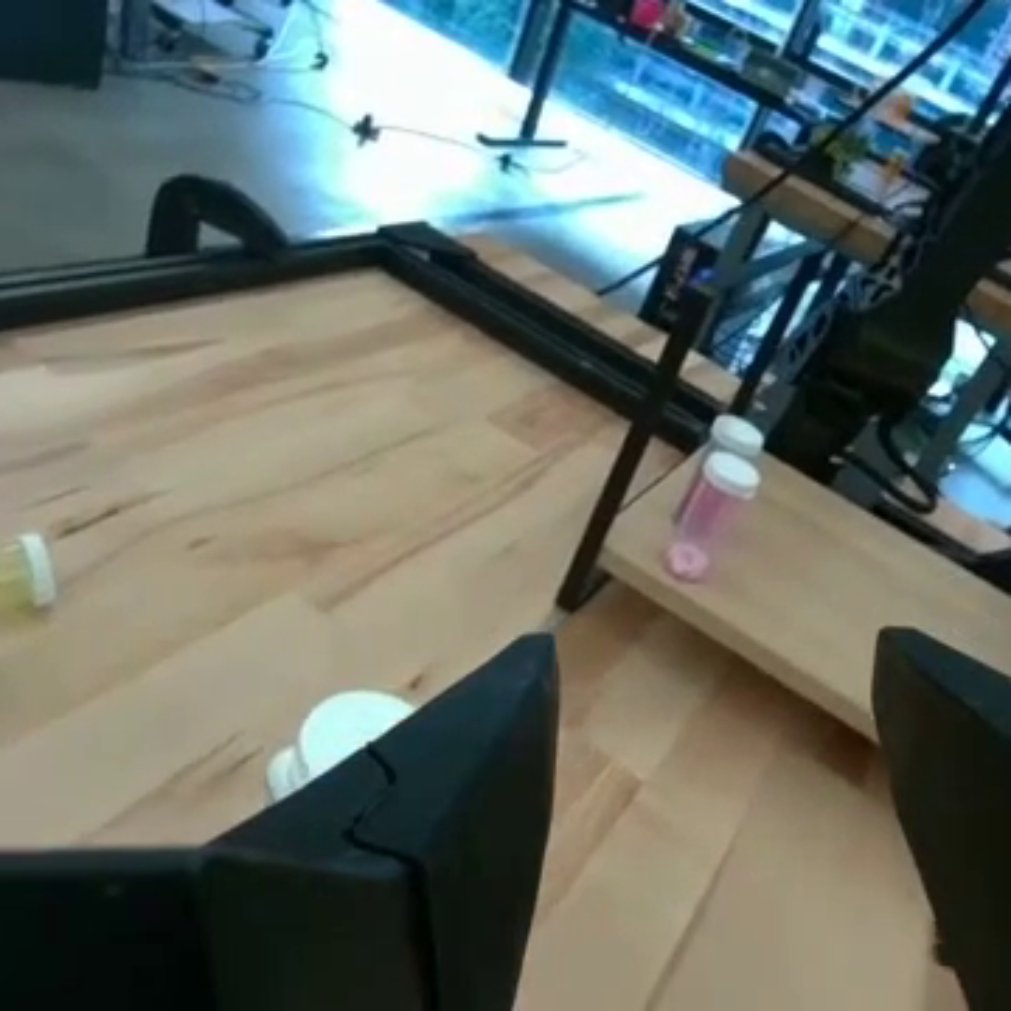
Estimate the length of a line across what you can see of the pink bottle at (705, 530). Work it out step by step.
True span ≈ 6.7 cm
Endpoints: (683, 581), (738, 458)
Span in pixels = √((738 − 683)² + (581 − 458)²) = 135 px
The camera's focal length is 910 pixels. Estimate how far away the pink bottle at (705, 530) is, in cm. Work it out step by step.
Distance from the camera = focal length × true span ÷ span in pixels = 910 × 6.7 ÷ 135 = 45.2 cm
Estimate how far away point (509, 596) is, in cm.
45.7
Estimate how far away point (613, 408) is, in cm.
67.2
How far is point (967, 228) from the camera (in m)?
0.51
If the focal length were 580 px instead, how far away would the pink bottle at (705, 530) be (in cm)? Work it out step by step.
Distance from the camera = focal length × true span ÷ span in pixels = 580 × 6.7 ÷ 135 = 28.8 cm
